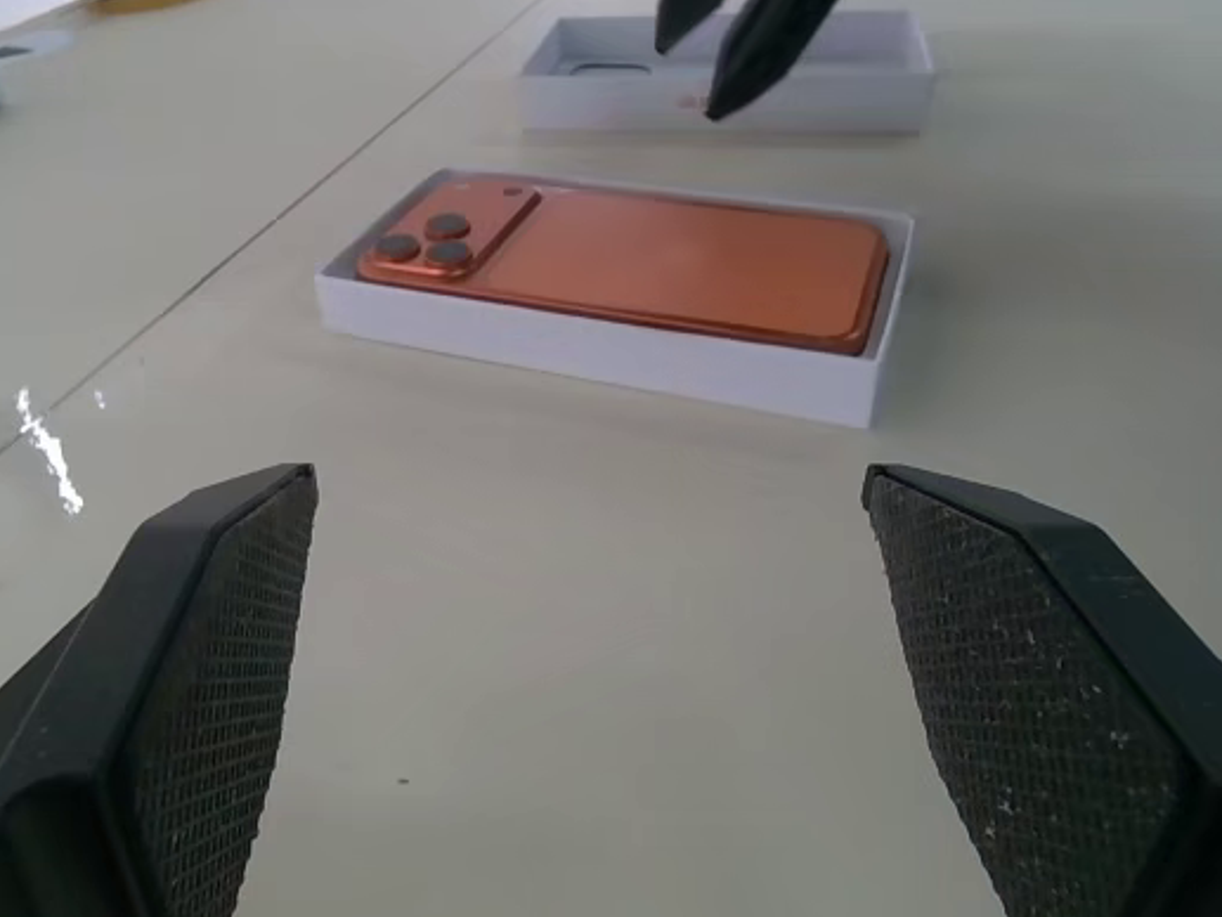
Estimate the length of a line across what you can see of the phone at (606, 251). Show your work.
Actual size ≈ 16.0 cm
Edge pixels: (395, 221), (879, 290)
Apparent size = sqrt((879 - 395)^2 + (290 - 221)^2) = 489 px
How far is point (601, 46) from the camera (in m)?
0.51
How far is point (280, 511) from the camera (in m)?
0.09
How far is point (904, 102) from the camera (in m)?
0.39
